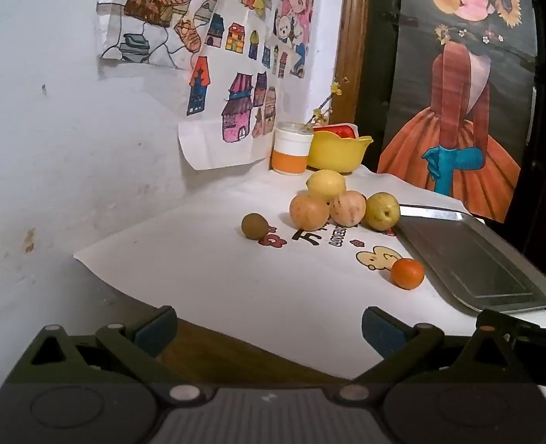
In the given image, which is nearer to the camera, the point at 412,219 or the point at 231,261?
the point at 231,261

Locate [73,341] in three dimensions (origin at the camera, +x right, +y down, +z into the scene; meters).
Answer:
(-0.065, 0.038, 0.072)

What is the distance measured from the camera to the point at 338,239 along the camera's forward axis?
0.342 m

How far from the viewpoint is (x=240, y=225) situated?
1.113 feet

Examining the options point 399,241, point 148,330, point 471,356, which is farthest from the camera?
point 399,241

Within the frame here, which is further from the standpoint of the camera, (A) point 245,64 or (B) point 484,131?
(B) point 484,131

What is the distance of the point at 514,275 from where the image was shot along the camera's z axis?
0.961ft

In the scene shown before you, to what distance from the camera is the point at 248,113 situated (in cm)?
45.8

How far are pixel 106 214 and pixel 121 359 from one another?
23.3cm

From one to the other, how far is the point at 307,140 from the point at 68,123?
1.601ft

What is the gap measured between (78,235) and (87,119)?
0.106 m

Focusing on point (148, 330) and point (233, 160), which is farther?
point (233, 160)

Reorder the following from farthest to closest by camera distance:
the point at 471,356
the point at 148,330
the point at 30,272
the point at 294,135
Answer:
the point at 294,135 > the point at 30,272 > the point at 148,330 > the point at 471,356

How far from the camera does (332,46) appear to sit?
74.5 centimetres

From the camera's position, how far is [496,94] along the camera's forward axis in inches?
30.28

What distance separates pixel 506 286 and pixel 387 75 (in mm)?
887

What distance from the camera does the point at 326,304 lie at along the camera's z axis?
0.725 feet

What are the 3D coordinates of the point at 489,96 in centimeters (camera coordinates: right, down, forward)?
(81.3, -48.6, 78.5)

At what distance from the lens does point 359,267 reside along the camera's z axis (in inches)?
11.21

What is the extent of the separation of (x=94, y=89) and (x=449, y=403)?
0.296m

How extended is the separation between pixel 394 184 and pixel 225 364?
658 millimetres

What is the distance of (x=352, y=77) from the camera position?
757 millimetres

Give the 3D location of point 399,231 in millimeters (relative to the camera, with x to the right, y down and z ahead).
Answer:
(180, 11, 385)
